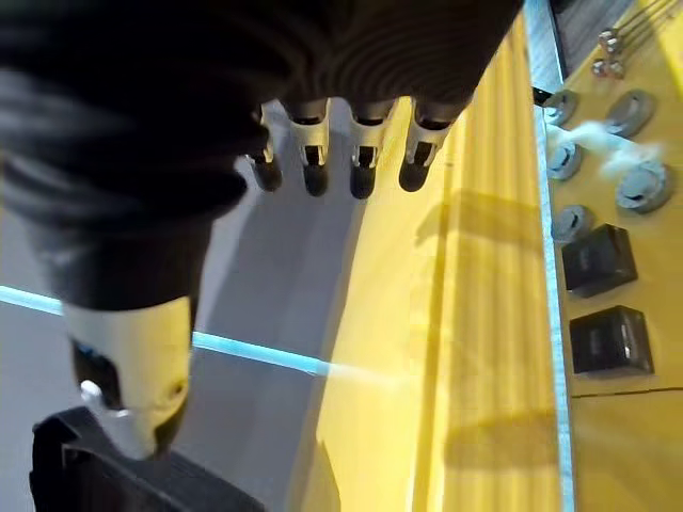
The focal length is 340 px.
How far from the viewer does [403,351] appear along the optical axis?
0.181m

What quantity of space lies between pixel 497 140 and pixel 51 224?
0.214 meters

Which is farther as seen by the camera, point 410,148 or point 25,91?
point 410,148

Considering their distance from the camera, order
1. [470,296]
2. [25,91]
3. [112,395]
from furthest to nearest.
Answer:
[470,296]
[112,395]
[25,91]

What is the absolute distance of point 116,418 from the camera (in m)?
0.102

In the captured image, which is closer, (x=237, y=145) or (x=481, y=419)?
(x=237, y=145)

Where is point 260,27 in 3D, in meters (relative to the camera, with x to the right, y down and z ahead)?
(-0.012, -0.048, 0.066)

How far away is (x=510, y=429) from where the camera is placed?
0.464 feet

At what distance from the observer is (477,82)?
107mm

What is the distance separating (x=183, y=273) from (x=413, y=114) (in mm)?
107

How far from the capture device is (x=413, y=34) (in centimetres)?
8.4

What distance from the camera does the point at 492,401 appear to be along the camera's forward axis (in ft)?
0.477

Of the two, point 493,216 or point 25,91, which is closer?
point 25,91

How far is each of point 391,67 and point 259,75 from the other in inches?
1.53

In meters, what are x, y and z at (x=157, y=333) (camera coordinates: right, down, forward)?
(-0.044, 0.016, 0.089)

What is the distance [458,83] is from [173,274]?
9.8 cm

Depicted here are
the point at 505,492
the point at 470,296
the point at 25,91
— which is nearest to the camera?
the point at 25,91

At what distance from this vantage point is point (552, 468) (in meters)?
0.140

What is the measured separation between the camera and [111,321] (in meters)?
0.083

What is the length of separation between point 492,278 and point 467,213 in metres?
0.036

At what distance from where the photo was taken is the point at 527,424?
6.03 inches

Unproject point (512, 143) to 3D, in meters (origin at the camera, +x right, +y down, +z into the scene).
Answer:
(0.111, -0.076, 0.199)

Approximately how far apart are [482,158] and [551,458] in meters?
0.151
